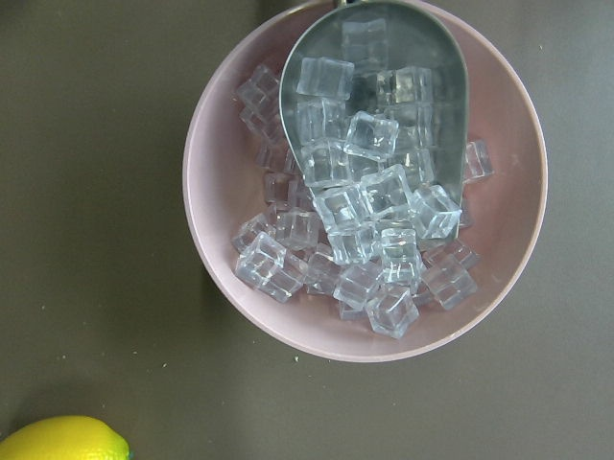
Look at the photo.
Ranking the spot at pixel column 82, row 232 and the spot at pixel column 191, row 222 by depth, the farther comes out as the spot at pixel column 82, row 232.
A straight line from the spot at pixel column 8, row 56 to the spot at pixel column 395, row 24 would be 277mm long.
Looking at the spot at pixel column 8, row 56 and the spot at pixel column 395, row 24, what sits nearer the lens is the spot at pixel column 395, row 24.
The distance from the camera to the spot at pixel column 106, row 437 minus the distance to the spot at pixel column 394, row 262 comes out to 50mm.
In this image, the depth of the spot at pixel column 456, row 182 is roughly 250mm.
